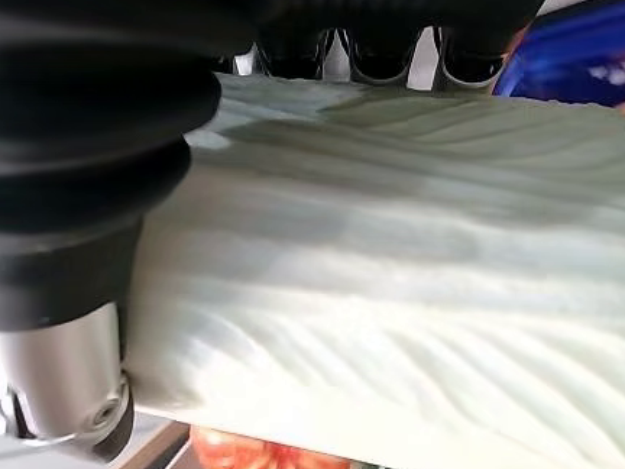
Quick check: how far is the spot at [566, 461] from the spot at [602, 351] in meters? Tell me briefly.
Roughly 0.022m.

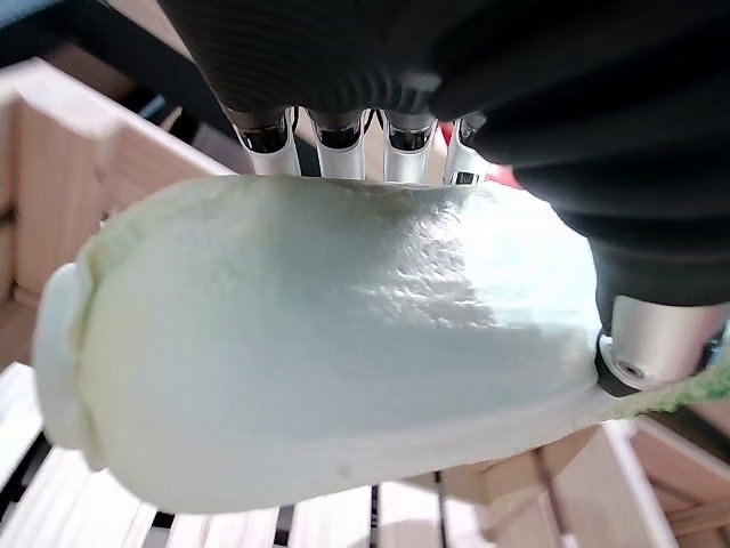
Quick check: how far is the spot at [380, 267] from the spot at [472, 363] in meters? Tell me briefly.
Roughly 0.036m.

